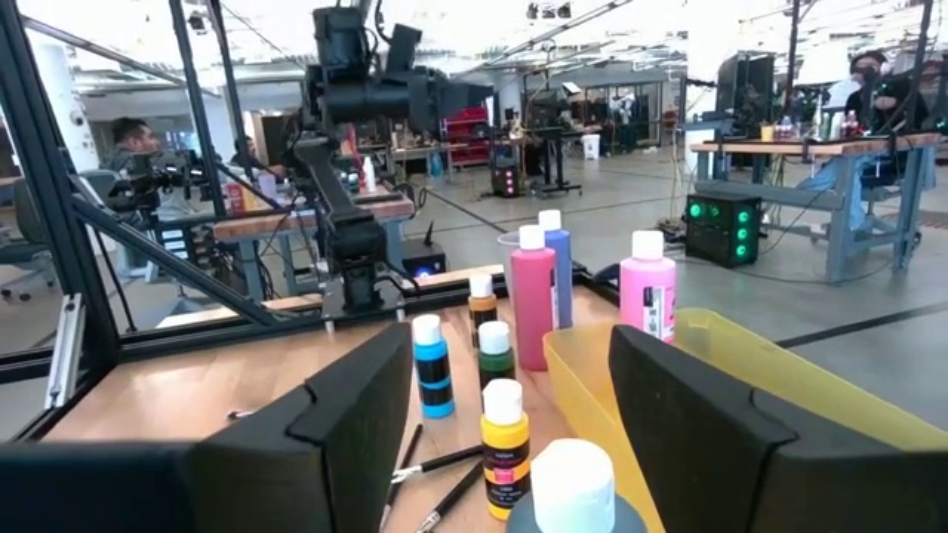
Operator: Report the horizontal and vertical correction that brings the gripper in line with the small blue bottle at (433, 364). Report lengths in millimeters.
Robot: Left by 48 millimetres and down by 198 millimetres
Operator: how far in front of the tool tip is the yellow bottle at (505, 422), along the approach
Report lengths in millimeters.
Robot: Around 171 millimetres
Operator: Would moving the gripper 600 millimetres in its pointing direction leave it still before the small blue bottle at (433, 364)? Return a boolean.
Robot: False
Operator: up/down in my cam frame to face the yellow bottle at (505, 422)
Robot: Down
